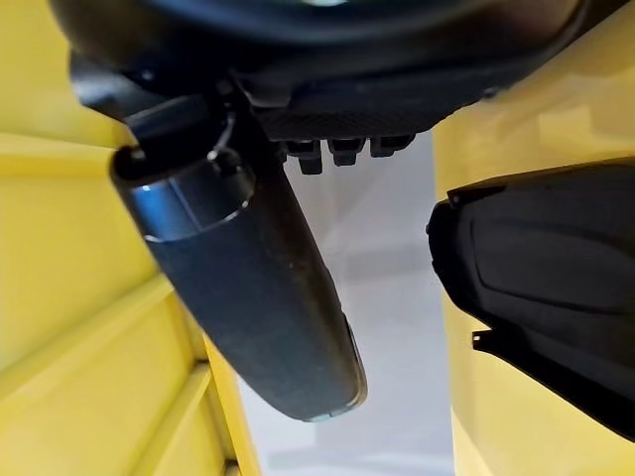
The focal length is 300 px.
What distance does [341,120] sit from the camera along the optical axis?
0.067m

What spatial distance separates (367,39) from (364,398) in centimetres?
9.0

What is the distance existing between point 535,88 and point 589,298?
0.185 feet

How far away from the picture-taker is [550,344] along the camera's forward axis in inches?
3.08

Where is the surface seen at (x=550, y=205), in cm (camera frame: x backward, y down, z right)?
(-7.6, -1.1, 5.9)

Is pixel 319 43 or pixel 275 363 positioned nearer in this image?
pixel 319 43

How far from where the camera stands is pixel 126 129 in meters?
0.130

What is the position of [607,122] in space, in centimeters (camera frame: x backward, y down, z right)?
(-6.5, -2.8, 6.4)

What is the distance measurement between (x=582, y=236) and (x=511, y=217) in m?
0.017

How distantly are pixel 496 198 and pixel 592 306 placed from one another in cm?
3.5

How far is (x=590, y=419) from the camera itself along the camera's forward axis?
0.068 meters

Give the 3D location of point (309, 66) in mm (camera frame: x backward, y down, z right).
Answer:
(-48, -29, -1)

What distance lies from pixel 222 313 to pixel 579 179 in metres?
0.084

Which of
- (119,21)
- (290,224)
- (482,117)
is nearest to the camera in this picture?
(119,21)

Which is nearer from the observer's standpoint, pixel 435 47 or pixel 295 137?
pixel 435 47

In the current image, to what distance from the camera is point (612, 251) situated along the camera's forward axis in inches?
2.55

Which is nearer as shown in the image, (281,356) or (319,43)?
(319,43)

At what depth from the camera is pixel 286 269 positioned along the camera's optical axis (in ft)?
0.197

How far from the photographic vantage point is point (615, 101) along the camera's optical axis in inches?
2.47

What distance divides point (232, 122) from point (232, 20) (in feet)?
0.050

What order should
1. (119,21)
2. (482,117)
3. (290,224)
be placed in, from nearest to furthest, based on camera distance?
(119,21) < (290,224) < (482,117)

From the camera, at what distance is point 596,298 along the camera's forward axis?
2.69 inches

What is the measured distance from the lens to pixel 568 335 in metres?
0.074
